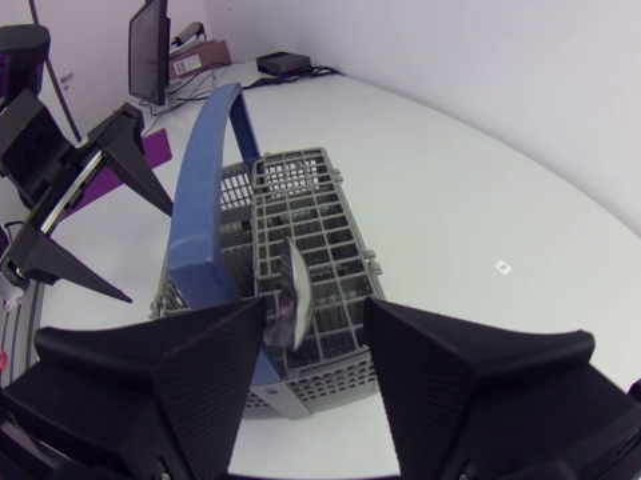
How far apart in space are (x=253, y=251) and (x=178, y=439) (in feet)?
0.531

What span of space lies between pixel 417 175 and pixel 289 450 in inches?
15.91

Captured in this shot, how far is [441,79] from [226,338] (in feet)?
2.221

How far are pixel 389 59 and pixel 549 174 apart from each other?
0.483 m

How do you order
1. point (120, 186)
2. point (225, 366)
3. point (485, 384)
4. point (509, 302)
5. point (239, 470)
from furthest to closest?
point (120, 186) → point (509, 302) → point (239, 470) → point (225, 366) → point (485, 384)

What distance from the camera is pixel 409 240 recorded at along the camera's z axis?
0.357 meters

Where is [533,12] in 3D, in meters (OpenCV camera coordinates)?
(0.350, -0.364, 0.292)

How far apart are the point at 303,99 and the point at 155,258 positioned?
0.561 metres

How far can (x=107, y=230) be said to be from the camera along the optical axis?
1.501ft

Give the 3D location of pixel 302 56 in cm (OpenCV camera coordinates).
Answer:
(-6.2, -63.2, 90.9)

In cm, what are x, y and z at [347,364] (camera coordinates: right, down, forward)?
(1.5, 6.7, 15.2)

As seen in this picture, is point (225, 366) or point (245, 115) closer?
point (225, 366)

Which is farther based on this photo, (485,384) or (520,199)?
(520,199)

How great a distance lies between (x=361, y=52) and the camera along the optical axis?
735 millimetres

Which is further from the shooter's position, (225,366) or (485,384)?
(225,366)

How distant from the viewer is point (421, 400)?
0.237 feet

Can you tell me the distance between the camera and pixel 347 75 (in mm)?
851

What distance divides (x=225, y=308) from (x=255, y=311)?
0.018 m

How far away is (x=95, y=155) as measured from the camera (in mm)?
173

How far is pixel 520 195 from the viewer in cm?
38.6

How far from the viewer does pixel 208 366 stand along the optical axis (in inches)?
2.83

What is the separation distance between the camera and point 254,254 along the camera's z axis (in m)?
0.206

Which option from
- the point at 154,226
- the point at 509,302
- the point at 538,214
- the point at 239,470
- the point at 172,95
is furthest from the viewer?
the point at 172,95
